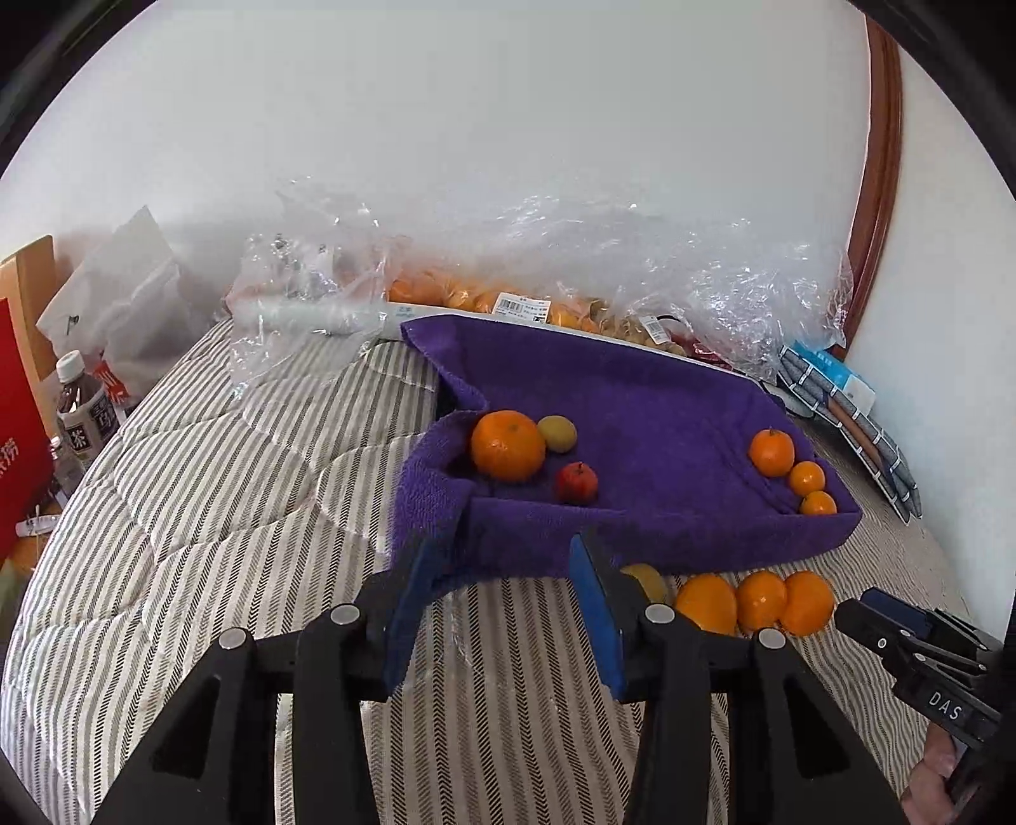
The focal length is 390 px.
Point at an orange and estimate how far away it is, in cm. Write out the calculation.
Location: (506, 445)
Endpoints: (472, 434), (544, 458)
Size in pixels = √((544 - 472)² + (458 - 434)²) = 76 px
True size ≈ 4.1 cm
Distance from the camera = focal length · true size / size in pixels = 390 · 4.1 / 76 = 21.0 cm
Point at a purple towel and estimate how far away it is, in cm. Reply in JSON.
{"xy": [665, 428], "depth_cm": 29.4}
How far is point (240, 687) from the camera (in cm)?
5.1
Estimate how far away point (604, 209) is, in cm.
40.6
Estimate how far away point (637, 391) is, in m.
0.33
